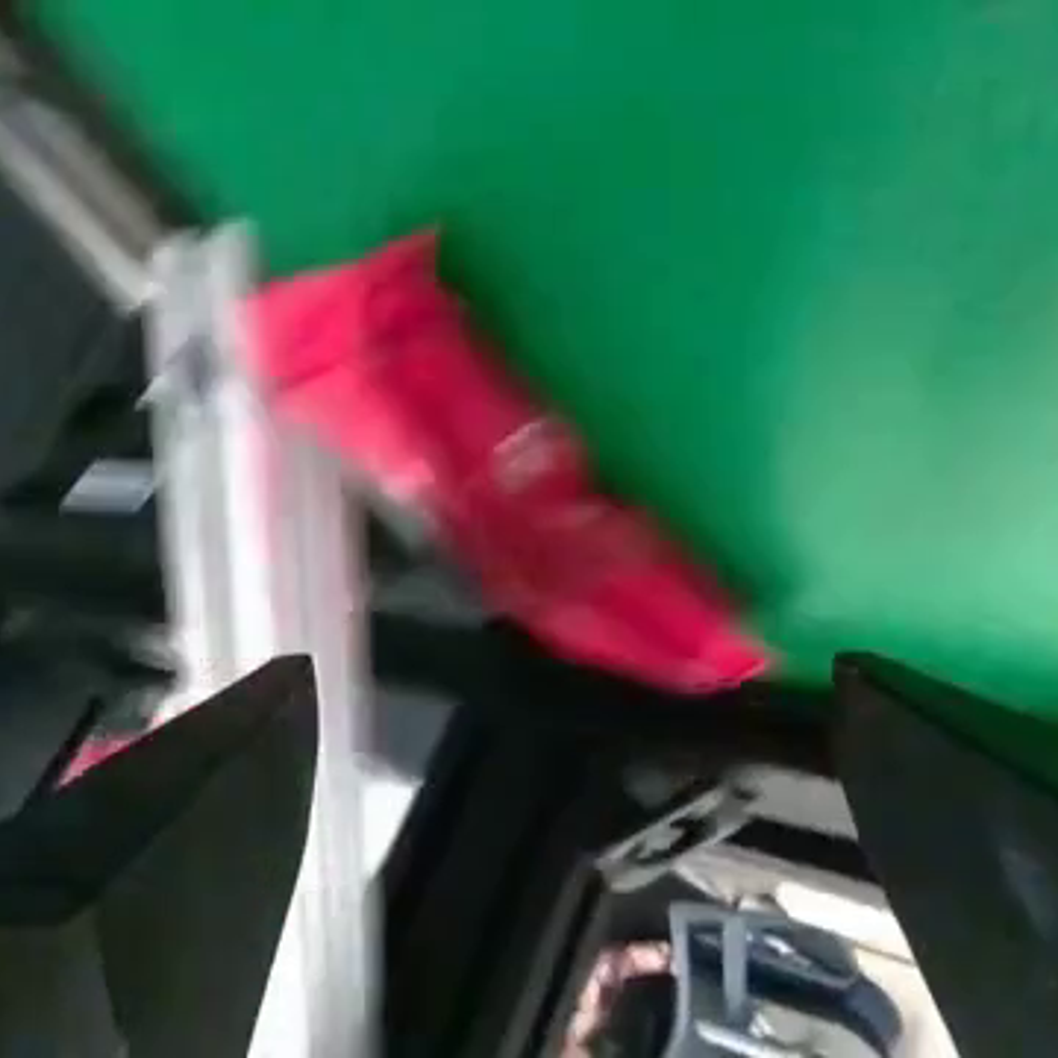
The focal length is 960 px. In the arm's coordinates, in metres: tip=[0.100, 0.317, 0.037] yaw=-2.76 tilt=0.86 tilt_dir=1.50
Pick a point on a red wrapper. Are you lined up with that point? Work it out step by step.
Red wrapper: at (498, 501)
Going straight down, the gripper lands at: (697, 469)
Offset right in the image ≈ -0.021 m
Offset up in the image ≈ -0.004 m
Image right, in the arm's axes = (cos(yaw), sin(yaw)) = (cos(-2.76), sin(-2.76)) = (-0.928, -0.372)
Image up, in the arm's axes = (-sin(yaw), cos(yaw)) = (0.372, -0.928)
Move = offset right × image right + offset up × image up = -0.021 × (-0.928, -0.372) + (-0.004) × (0.372, -0.928) = (0.018, 0.012) m
New position = tip + move = (0.100, 0.317) + (0.018, 0.012) = (0.118, 0.329) m
Distance to move = √(0.018² + 0.012²) = 0.022 m
Lined up (within 0.02 m)? 0.022 ≥ 0.02, so no
